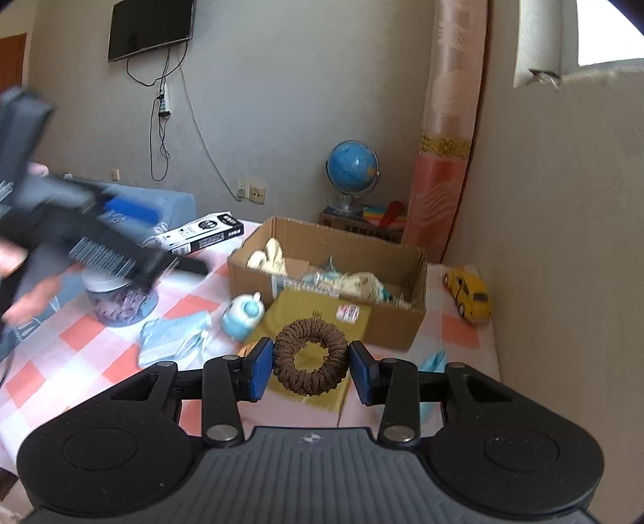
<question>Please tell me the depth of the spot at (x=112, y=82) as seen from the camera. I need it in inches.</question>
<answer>51.4 in</answer>
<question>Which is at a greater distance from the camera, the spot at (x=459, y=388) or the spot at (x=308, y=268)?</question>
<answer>the spot at (x=308, y=268)</answer>
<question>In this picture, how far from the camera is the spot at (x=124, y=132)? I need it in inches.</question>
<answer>58.0 in</answer>
